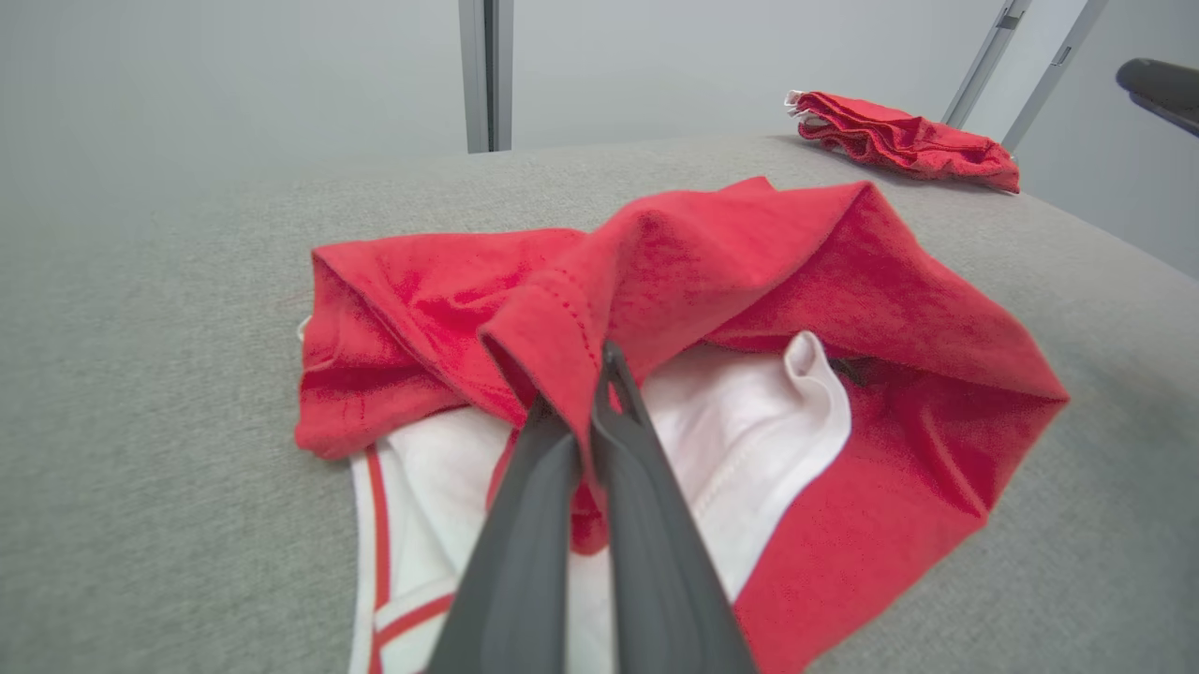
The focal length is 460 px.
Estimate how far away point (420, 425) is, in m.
0.143
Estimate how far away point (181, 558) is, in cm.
11.4
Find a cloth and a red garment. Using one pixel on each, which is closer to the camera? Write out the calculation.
Cloth: at (930, 151), depth ≈ 37.6 cm
Red garment: at (738, 265), depth ≈ 12.6 cm
Depths: 12.6 < 37.6
Closer to the camera: red garment
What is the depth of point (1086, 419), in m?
0.204
